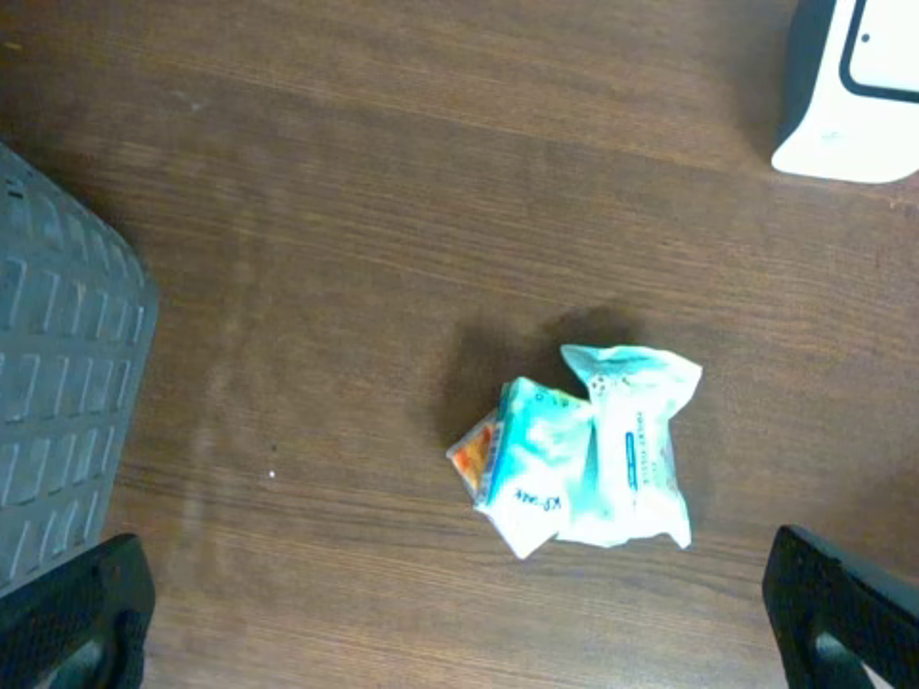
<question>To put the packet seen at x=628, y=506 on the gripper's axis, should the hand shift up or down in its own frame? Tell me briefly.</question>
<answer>It's down.</answer>
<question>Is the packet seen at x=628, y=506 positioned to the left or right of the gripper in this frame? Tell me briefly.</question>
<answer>Right.</answer>
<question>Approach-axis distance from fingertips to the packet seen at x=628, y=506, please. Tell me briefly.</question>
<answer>About 198 mm.</answer>
